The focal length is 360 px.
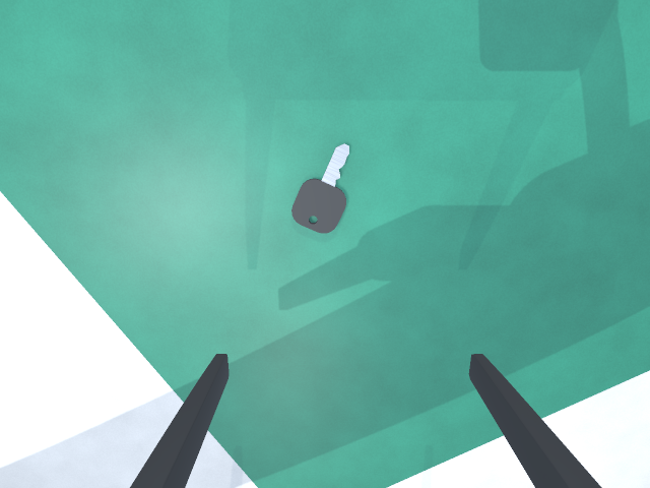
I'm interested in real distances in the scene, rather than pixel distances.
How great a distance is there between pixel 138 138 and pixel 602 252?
8.84 inches

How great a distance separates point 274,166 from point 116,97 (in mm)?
73

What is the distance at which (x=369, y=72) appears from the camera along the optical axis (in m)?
0.15

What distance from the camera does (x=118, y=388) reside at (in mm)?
201

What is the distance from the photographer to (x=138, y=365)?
19.7 cm

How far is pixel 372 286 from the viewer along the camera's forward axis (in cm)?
18.2

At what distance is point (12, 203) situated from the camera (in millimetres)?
170

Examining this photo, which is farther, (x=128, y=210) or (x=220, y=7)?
(x=128, y=210)

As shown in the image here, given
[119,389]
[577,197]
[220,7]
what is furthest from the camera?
[119,389]

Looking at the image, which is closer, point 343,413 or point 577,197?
point 577,197

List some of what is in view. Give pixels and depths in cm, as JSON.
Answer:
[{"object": "key", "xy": [322, 196], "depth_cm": 16.6}]

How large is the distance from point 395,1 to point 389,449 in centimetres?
22.8

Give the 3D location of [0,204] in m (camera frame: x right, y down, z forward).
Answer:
(-0.153, -0.018, 0.171)

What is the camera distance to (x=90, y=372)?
19.8 centimetres

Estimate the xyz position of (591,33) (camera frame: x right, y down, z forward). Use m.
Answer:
(0.109, -0.086, 0.149)

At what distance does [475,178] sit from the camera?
0.545ft

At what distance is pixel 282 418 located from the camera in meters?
0.21

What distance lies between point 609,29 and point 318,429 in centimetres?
23.6
